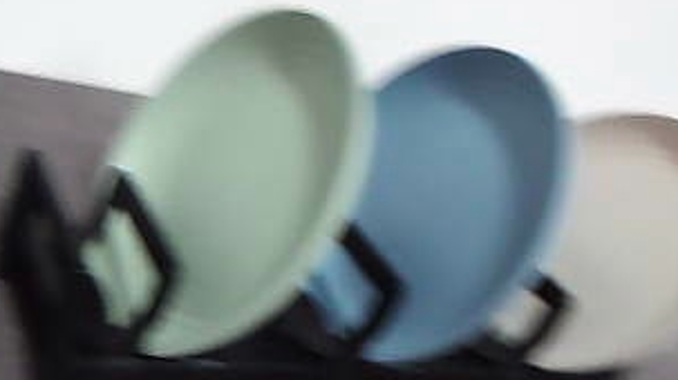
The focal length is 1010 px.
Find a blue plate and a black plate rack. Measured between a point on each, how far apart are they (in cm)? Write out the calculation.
Blue plate: pixel (466, 191), depth: about 60.5 cm
Black plate rack: pixel (173, 363), depth: about 52.6 cm
Difference across the image: about 19.4 cm
Depth difference = 60.5 - 52.6 = 7.9 cm
Total distance = sqrt(difference across the image^2 + depth difference^2) = sqrt(19.4^2 + 7.9^2) = 20.9 cm
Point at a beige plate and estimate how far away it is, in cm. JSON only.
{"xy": [650, 238], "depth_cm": 67.4}
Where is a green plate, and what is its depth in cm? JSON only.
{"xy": [238, 173], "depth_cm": 55.8}
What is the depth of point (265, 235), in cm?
51.9
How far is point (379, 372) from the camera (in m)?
0.586
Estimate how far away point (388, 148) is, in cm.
65.7
